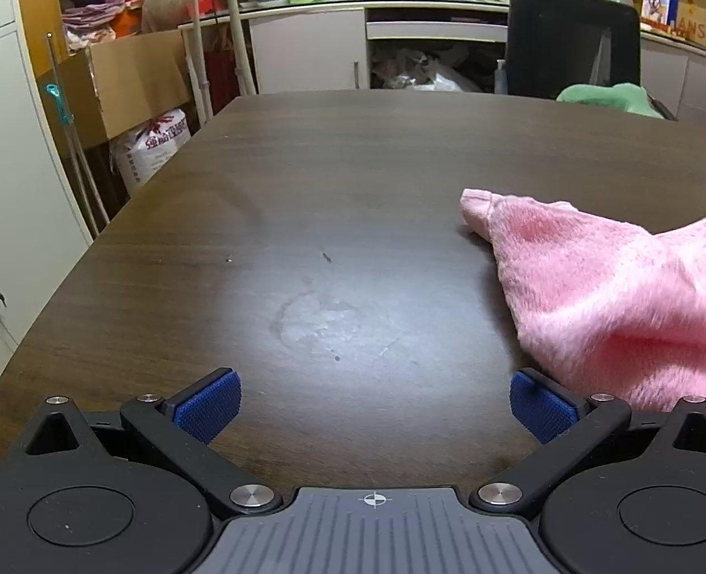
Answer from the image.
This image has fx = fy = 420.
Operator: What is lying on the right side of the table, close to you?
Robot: A pink cloth
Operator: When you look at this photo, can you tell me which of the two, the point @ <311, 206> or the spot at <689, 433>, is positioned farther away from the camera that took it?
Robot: point @ <311, 206>
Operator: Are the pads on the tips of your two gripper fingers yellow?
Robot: No, the pads on your gripper fingers are blue.
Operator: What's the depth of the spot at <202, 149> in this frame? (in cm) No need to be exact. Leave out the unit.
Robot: 40
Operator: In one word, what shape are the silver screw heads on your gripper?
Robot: Round
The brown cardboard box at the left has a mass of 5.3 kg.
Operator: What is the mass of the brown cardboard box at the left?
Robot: The brown cardboard box has a mass of 5.3 kg.
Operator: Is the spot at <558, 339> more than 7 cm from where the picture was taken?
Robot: yep
